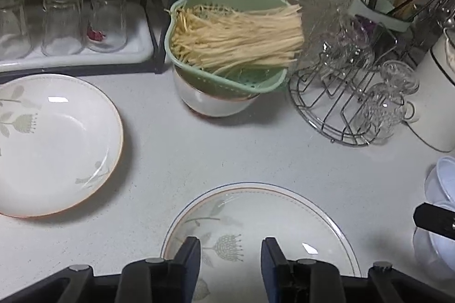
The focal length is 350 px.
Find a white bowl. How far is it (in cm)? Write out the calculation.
Pixel: (213, 105)
Opposite edges: (176, 87), (243, 109)
Size in pixels = sqrt((243 - 176)**2 + (109 - 87)**2) = 71 px
Actual size ~ 8.2 cm
Distance from the camera = focal length * actual size / size in pixels = 350 * 8.2 / 71 = 40.4 cm
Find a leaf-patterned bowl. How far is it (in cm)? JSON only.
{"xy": [37, 147], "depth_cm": 32.9}
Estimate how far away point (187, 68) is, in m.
0.345
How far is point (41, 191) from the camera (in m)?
0.307
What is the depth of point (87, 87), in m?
0.358
